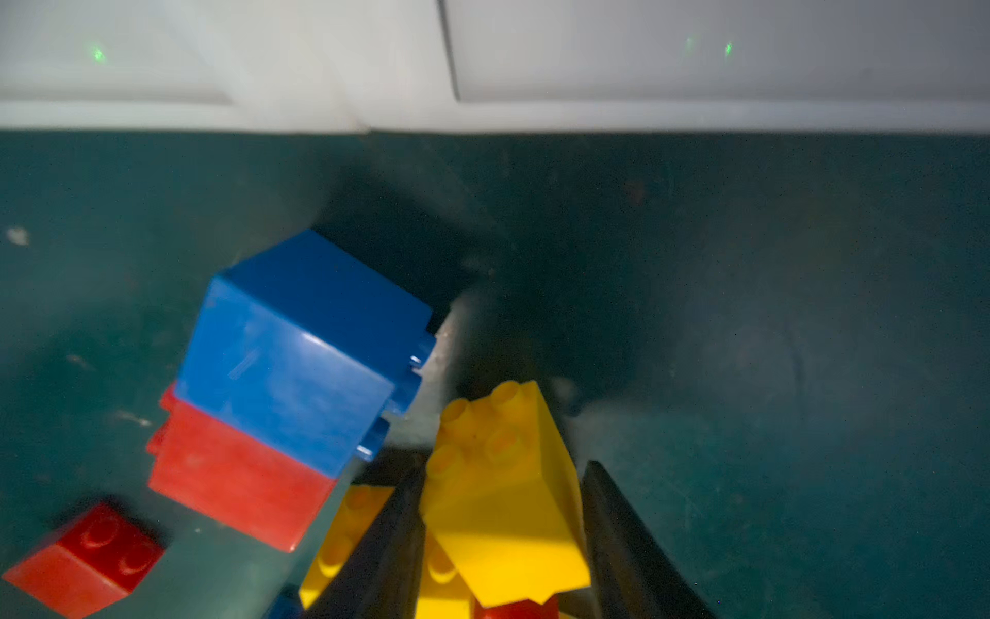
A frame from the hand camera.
the red lego at (84, 570) lateral displacement from the fingertips: left by 5.9in
the small yellow brick at (366, 499) lateral displacement from the fingertips: left by 1.6in
the red lego at (84, 570) depth value: 5.0in
fingers to the small yellow brick at (366, 499) forward along the gripper's axis: 0.5in
TCP vertical move in camera frame for the small yellow brick at (366, 499): down
depth of the square yellow lego at (500, 504): 3.1in
